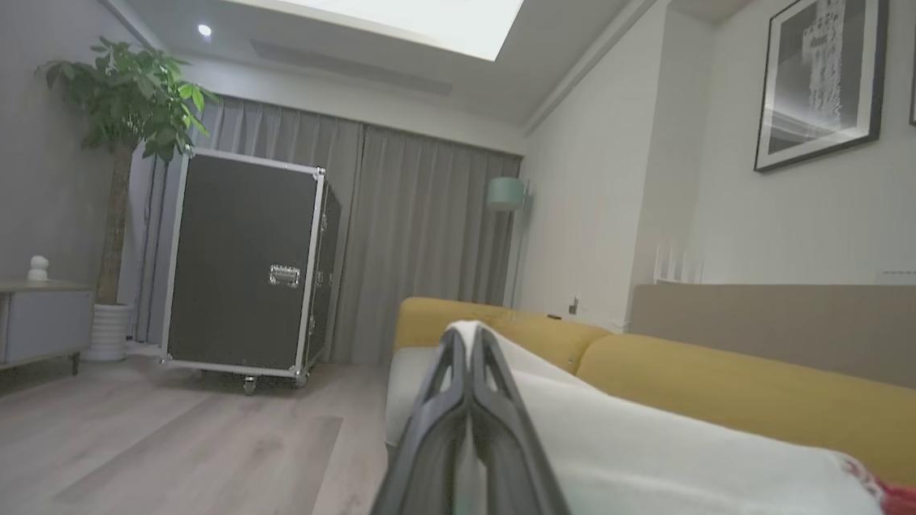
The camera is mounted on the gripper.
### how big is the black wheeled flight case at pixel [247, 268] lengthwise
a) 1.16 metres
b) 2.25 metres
a) 1.16 metres

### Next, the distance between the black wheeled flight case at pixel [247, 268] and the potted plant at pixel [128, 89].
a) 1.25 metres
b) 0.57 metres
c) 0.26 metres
a) 1.25 metres

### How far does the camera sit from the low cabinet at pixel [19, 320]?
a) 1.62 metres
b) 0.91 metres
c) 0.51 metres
a) 1.62 metres

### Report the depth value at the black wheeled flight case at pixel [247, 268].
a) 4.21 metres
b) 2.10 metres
b) 2.10 metres

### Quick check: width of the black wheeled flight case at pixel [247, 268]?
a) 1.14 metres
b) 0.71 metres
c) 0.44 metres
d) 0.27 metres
b) 0.71 metres

